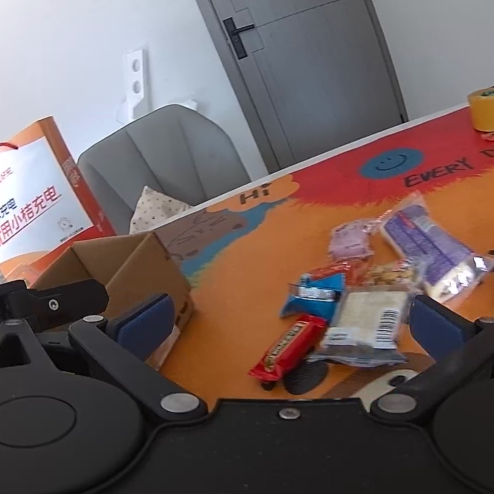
After a vertical flip of this frame, where would the open cardboard box at (141, 263) appear: right or left? left
Scanning the photo from top to bottom, which of the red bar or the purple-labelled pack at (425, 243) would you reach first? the purple-labelled pack
Which half of the frame is the better place to drop a tool that must not touch the white barcoded pack at (369, 317), right or left? left
In the camera view, does sliding the purple-labelled pack at (425, 243) toward the blue packet at (314, 292) mean moving it left or right? left
Which edge of the photo, right or left, is the purple-labelled pack at (425, 243) nearer to? right
